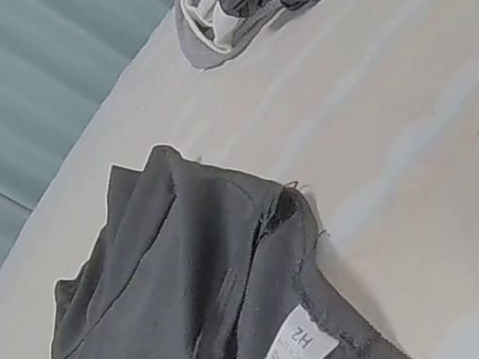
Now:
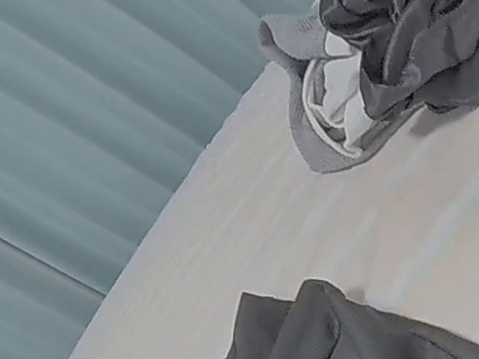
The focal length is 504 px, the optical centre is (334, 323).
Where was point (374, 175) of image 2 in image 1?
[235, 66]
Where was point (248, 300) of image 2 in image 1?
[117, 172]
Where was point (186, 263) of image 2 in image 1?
[96, 165]
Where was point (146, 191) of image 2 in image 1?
[75, 107]
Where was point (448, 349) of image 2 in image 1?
[238, 185]
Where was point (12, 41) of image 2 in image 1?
out of view
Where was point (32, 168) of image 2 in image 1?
out of view
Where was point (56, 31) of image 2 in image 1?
out of view
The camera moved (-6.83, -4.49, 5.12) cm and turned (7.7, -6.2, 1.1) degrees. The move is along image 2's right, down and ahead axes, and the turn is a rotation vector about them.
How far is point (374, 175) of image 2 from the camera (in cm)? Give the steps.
In image 1: (235, 66)
Lens distortion: too large to triangulate
Depth ≈ 35.4 cm
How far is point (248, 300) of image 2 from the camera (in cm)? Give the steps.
In image 1: (117, 172)
Lens distortion: too large to triangulate
Depth ≈ 32.8 cm
